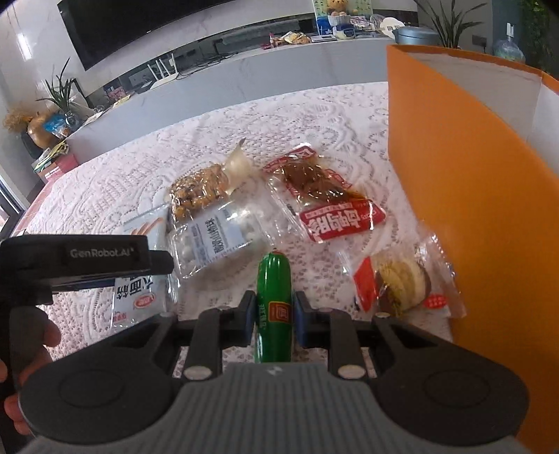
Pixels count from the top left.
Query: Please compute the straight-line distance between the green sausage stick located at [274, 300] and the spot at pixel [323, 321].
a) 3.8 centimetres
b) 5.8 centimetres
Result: a
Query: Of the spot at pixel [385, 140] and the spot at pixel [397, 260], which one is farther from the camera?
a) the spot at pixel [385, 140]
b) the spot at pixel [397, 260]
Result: a
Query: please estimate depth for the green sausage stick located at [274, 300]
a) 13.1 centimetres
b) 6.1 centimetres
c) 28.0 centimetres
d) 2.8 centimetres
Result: a
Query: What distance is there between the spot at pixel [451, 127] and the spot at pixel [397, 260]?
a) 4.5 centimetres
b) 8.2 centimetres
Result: b
